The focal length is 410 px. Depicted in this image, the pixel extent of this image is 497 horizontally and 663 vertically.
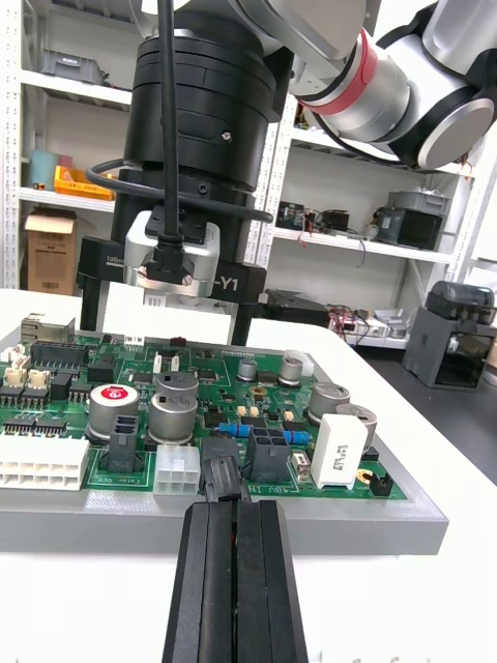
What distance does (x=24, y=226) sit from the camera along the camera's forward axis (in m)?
2.23

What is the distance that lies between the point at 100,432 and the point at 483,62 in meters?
0.40

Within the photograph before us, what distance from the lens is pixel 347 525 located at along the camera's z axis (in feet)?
0.43

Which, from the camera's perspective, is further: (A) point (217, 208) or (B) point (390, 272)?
(B) point (390, 272)

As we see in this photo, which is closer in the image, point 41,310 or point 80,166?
point 41,310

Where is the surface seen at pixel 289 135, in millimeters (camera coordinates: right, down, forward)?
(221, -972, 2015)

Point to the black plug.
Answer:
(220, 479)

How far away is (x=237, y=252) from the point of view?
23.8 centimetres

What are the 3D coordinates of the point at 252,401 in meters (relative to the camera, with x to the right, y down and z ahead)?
(0.004, 0.037, 0.210)

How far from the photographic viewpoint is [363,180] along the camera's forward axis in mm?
2867

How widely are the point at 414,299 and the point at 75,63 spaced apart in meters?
2.58

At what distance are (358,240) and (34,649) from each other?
2.69 metres

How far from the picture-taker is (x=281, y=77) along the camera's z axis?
0.830 ft

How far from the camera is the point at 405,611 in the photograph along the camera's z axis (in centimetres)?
27.4

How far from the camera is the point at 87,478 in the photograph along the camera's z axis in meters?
0.14

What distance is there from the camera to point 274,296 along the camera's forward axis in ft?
9.12

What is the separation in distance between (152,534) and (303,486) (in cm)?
5.4
